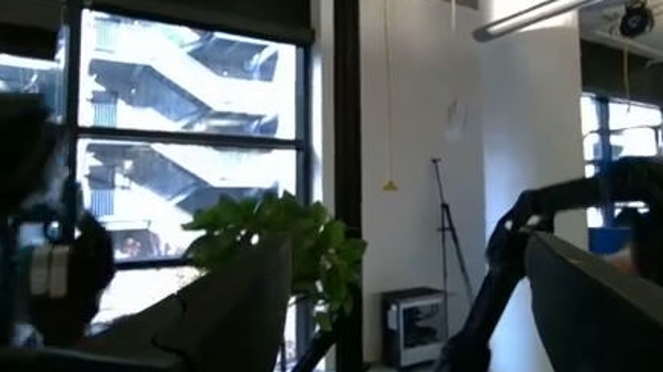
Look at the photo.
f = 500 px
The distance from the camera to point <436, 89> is 351 cm.
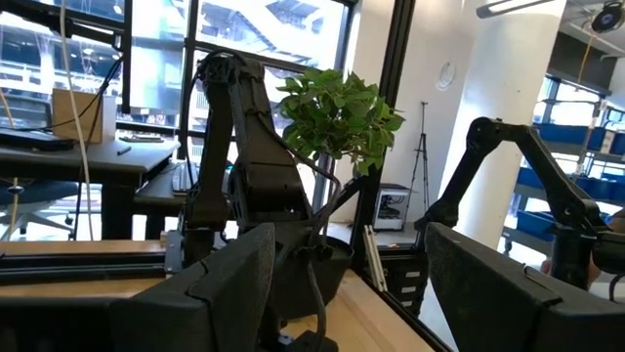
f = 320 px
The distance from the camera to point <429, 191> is 349 cm.
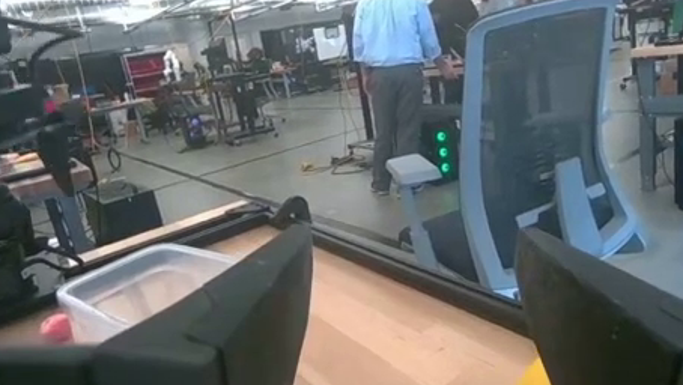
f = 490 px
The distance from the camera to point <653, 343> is 6 cm.
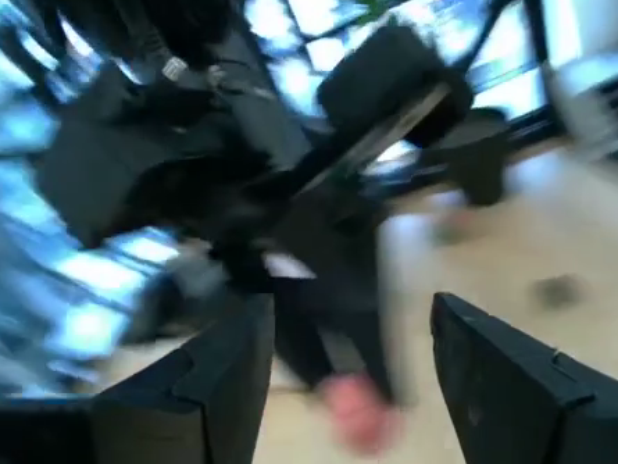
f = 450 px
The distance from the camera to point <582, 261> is 43 cm.
